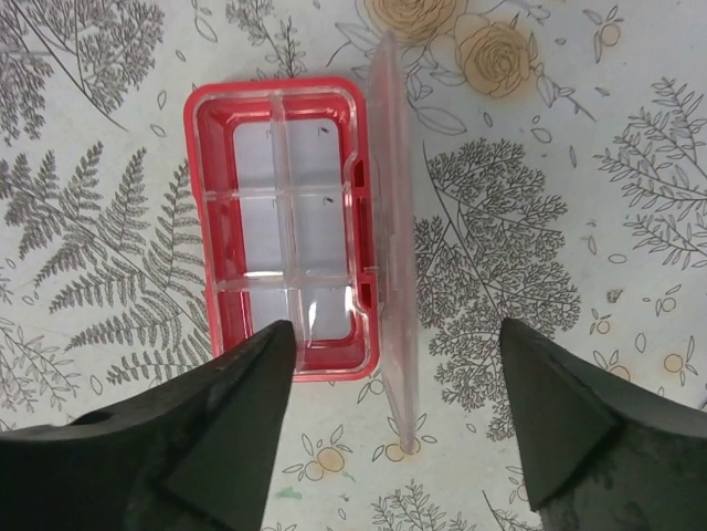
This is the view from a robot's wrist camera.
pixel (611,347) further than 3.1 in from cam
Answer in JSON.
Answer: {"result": true}
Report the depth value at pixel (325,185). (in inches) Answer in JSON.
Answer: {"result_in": 7.7}
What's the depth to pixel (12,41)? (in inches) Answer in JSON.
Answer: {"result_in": 7.9}
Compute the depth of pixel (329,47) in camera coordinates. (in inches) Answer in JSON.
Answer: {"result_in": 7.3}
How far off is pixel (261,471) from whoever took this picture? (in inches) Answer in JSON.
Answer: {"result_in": 4.5}
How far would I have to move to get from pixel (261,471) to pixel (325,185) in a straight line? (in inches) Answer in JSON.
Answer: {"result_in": 4.5}
